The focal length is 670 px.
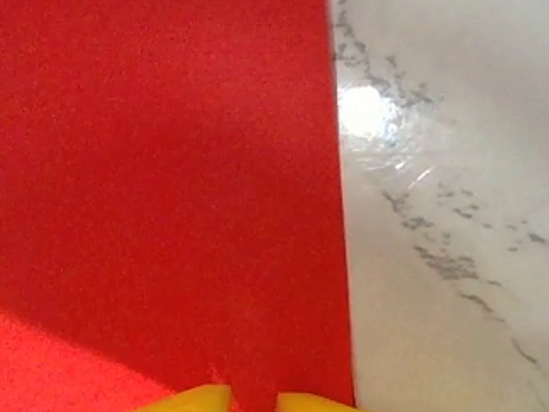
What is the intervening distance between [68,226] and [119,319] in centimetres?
1.7

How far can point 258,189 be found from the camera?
0.282 feet

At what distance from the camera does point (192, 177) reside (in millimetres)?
91

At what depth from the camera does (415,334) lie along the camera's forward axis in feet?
0.260

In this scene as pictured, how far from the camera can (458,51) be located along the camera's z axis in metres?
0.068

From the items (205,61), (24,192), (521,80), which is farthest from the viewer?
(24,192)

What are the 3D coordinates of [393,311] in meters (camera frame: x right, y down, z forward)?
(0.014, 0.012, 0.080)

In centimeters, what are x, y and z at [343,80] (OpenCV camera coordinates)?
(0.8, -1.5, 7.7)

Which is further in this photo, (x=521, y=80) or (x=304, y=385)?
(x=304, y=385)

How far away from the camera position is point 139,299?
10.3 cm

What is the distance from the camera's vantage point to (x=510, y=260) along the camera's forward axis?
0.070m

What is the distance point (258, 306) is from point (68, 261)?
37 mm

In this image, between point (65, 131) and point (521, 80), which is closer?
point (521, 80)

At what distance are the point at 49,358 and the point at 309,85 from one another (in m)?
0.072

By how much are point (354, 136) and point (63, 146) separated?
0.161 ft

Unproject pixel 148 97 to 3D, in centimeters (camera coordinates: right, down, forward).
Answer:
(-1.8, -1.5, 9.2)

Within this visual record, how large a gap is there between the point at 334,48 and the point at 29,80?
0.052 meters

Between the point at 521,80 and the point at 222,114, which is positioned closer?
the point at 521,80

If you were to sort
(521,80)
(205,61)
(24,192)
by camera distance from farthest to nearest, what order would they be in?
(24,192) > (205,61) > (521,80)

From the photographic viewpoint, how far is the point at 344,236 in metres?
0.082

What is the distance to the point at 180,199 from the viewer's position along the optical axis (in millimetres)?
93

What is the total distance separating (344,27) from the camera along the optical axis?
0.247 ft
